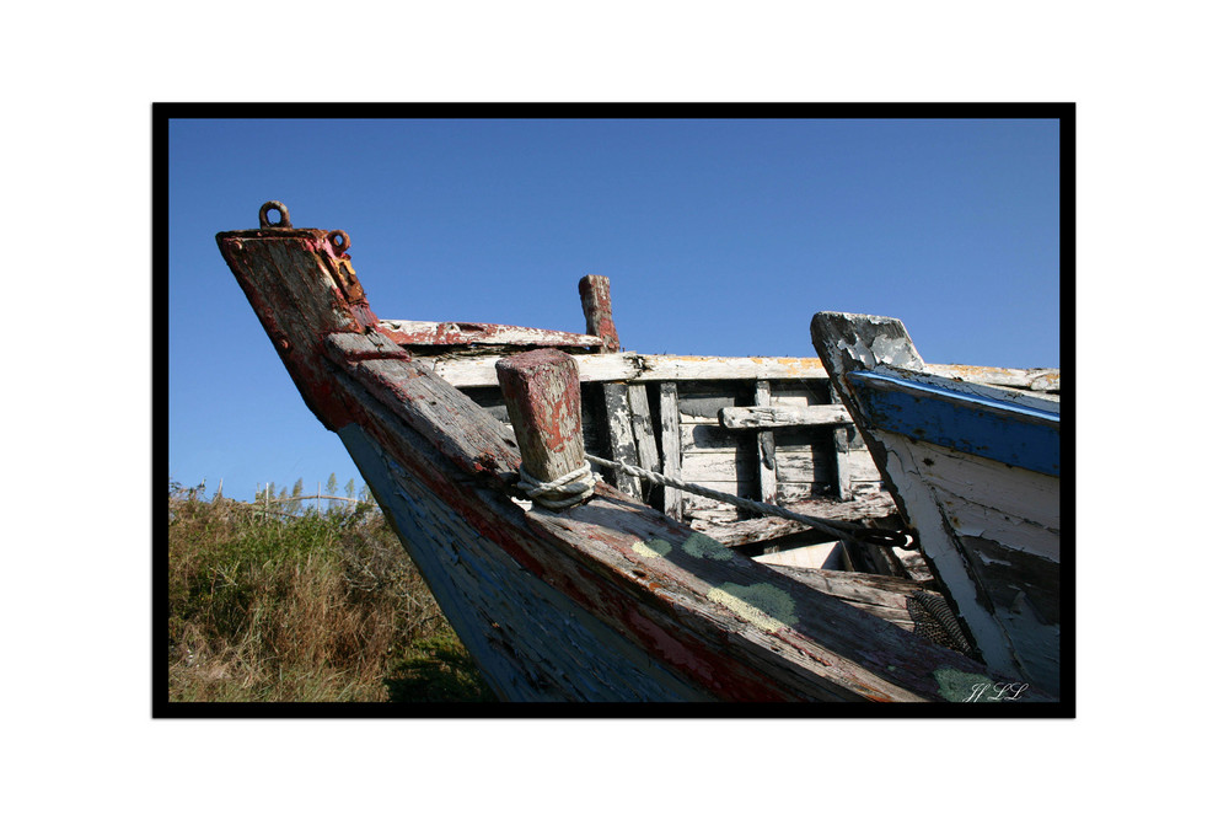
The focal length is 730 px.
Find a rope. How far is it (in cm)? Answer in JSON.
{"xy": [762, 508], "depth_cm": 163.6}
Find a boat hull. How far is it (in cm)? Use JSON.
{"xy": [964, 487], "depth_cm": 144.4}
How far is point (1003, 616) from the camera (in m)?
1.458
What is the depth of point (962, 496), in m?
1.449
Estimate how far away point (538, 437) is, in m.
1.475
